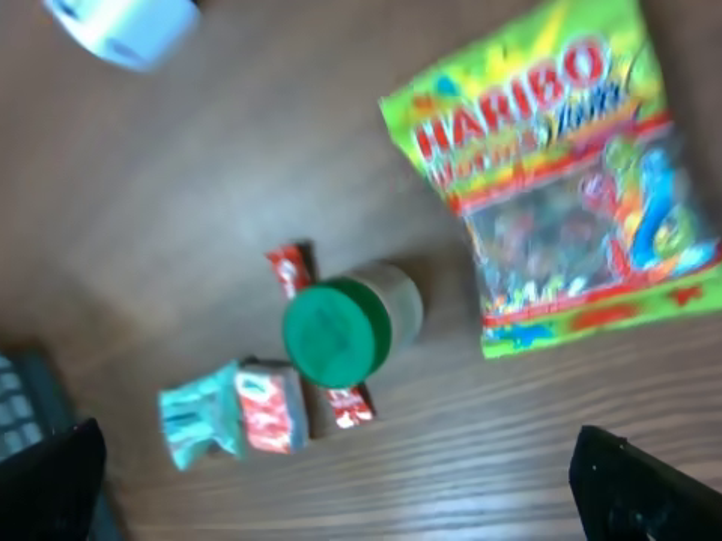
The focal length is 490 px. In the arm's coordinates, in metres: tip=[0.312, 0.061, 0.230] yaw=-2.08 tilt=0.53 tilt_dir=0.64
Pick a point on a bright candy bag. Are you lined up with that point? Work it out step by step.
Bright candy bag: at (530, 125)
Where the gripper would land: (514, 258)
Error right in the picture ≈ 0.002 m
Error up in the picture ≈ 0.074 m
Picture right, in the arm's axes = (cos(yaw), sin(yaw)) = (cos(-2.08), sin(-2.08)) = (-0.487, -0.873)
Picture up, in the arm's axes = (-sin(yaw), cos(yaw)) = (0.873, -0.487)
Move = error right · picture right + error up · picture up = 0.002 · (-0.487, -0.873) + 0.074 · (0.873, -0.487) = (0.064, -0.038) m
Goal = tip + move = (0.312, 0.061) + (0.064, -0.038) = (0.376, 0.023) m
Length of the move = √(0.064² + (-0.038)²) = 0.074 m
Lined up (within 0.02 m)? 0.074 ≥ 0.02, so no
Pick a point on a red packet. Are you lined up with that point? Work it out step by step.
Red packet: at (346, 404)
Where the gripper would land: (514, 258)
Error right in the picture ≈ -0.121 m
Error up in the picture ≈ -0.135 m
Picture right, in the arm's axes = (cos(yaw), sin(yaw)) = (cos(-2.08), sin(-2.08)) = (-0.487, -0.873)
Picture up, in the arm's axes = (-sin(yaw), cos(yaw)) = (0.873, -0.487)
Move = error right · picture right + error up · picture up = -0.121 · (-0.487, -0.873) + (-0.135) · (0.873, -0.487) = (-0.059, 0.171) m
Goal = tip + move = (0.312, 0.061) + (-0.059, 0.171) = (0.253, 0.232) m
Length of the move = √((-0.059)² + 0.171²) = 0.181 m
Lined up (within 0.02 m)? 0.181 ≥ 0.02, so no
